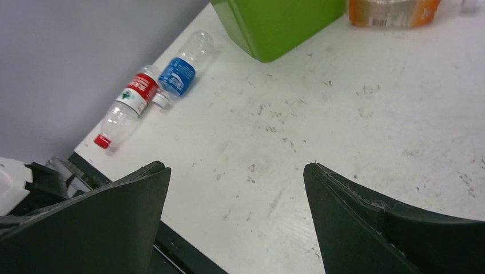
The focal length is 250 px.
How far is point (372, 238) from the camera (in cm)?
7.6
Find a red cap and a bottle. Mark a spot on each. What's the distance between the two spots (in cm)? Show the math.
Red cap: at (102, 141), depth: about 53.6 cm
Bottle: at (118, 124), depth: about 56.2 cm
Gap across the image: about 4.5 cm
Depth gap = 56.2 - 53.6 = 2.6 cm
Straight-line distance = sqrt(gap across the image^2 + depth gap^2) = sqrt(4.5^2 + 2.6^2) = 5.2 cm
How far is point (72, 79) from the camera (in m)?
0.612
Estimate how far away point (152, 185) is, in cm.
12.3
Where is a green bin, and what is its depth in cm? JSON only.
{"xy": [268, 25], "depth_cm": 47.3}
